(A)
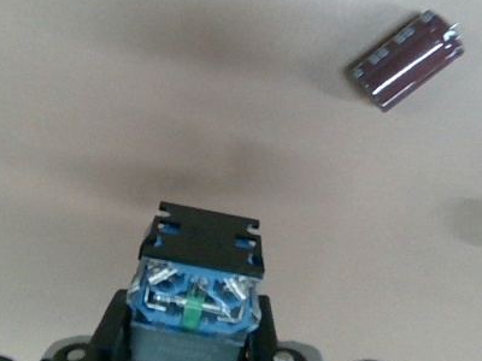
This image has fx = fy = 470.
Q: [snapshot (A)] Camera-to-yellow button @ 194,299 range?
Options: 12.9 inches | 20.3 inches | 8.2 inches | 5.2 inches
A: 5.2 inches
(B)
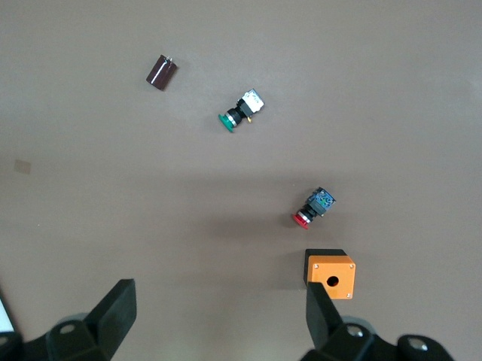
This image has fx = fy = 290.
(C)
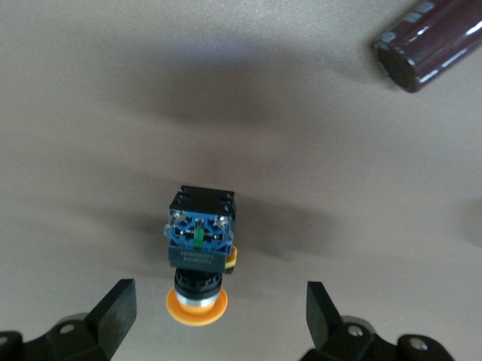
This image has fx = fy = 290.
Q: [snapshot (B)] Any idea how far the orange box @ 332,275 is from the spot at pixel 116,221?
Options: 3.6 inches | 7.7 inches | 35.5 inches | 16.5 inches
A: 16.5 inches
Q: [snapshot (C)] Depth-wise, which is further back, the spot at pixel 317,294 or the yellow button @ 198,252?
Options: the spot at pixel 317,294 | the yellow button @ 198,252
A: the yellow button @ 198,252
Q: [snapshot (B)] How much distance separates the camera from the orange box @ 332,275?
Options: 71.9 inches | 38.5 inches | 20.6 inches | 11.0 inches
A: 20.6 inches
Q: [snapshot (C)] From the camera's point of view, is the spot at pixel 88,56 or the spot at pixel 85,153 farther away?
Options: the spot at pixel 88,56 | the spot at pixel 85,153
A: the spot at pixel 85,153
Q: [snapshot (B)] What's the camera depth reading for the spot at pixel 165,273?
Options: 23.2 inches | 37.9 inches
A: 23.2 inches
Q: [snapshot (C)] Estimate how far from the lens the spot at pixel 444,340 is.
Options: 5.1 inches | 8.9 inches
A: 8.9 inches
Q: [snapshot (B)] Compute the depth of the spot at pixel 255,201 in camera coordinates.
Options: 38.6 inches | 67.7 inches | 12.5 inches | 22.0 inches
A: 22.0 inches
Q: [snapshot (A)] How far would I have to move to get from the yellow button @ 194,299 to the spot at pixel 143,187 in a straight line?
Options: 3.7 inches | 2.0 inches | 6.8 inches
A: 6.8 inches
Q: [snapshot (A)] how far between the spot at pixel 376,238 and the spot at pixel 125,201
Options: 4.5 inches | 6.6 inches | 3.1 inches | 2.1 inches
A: 6.6 inches
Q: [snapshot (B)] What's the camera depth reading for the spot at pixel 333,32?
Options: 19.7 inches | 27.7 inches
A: 19.7 inches
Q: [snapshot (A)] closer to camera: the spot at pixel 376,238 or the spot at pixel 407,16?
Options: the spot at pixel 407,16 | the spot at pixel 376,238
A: the spot at pixel 407,16
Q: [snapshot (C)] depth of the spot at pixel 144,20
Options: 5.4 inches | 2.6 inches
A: 5.4 inches
